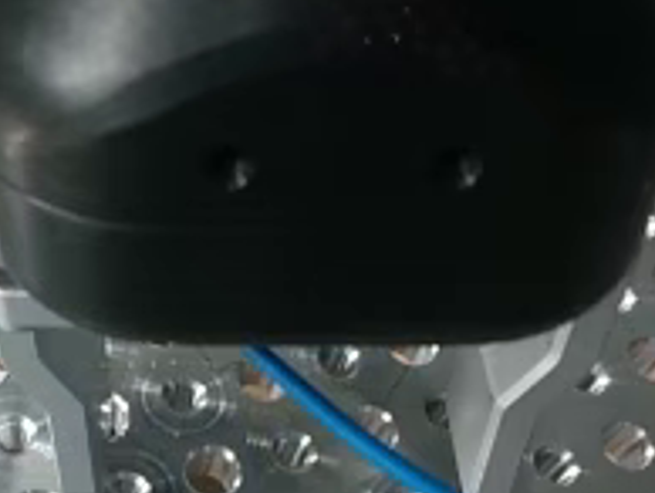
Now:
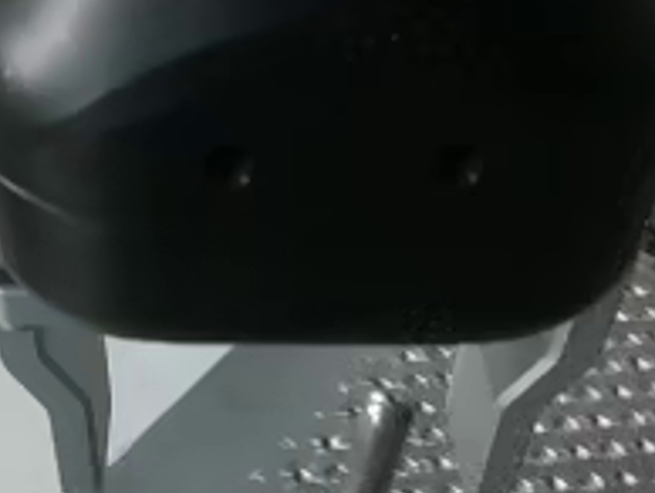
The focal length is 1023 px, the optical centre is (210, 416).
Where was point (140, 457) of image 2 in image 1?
out of view
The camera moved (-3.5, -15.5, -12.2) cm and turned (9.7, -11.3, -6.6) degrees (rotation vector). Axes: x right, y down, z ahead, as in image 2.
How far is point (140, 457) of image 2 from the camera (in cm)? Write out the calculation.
Same point in image 1: out of view, so can't triangulate
Estimated depth ≈ 40.4 cm
